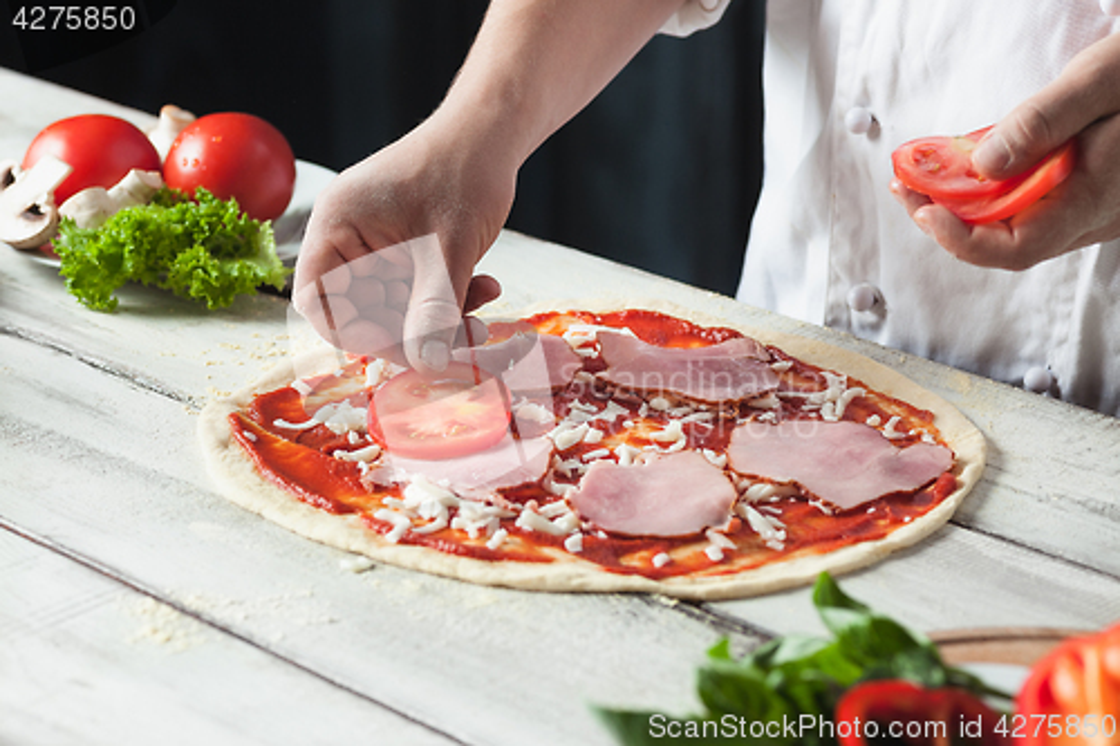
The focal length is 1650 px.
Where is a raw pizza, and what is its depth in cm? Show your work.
Position in the image: (605, 458)
Edges: (209, 451), (982, 458)
Size in the image = sqrt((982 - 209)^2 + (458 - 451)^2) = 773 px
True size: about 31.7 cm
Depth = focal length * true size / size in the image = 1650 * 31.7 / 773 = 67.7 cm
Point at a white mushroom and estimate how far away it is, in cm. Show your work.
Position in the image: (110, 198)
Edges: (63, 216), (162, 178)
Size in the image = sqrt((162 - 63)^2 + (216 - 178)^2) = 106 px
True size: about 5.3 cm
Depth = focal length * true size / size in the image = 1650 * 5.3 / 106 = 82.5 cm
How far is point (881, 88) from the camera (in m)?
0.806
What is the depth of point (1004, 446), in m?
0.708
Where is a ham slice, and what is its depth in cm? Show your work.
Position in the image: (834, 460)
Edges: (729, 446), (948, 469)
Size in the image = sqrt((948 - 729)^2 + (469 - 446)^2) = 220 px
True size: about 9.1 cm
Depth = focal length * true size / size in the image = 1650 * 9.1 / 220 = 68.2 cm
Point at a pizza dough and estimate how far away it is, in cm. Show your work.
Position in the image: (570, 563)
Edges: (227, 496), (980, 476)
Size in the image = sqrt((980 - 227)^2 + (496 - 476)^2) = 753 px
True size: about 29.3 cm
Depth = focal length * true size / size in the image = 1650 * 29.3 / 753 = 64.2 cm
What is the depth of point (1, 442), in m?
0.681
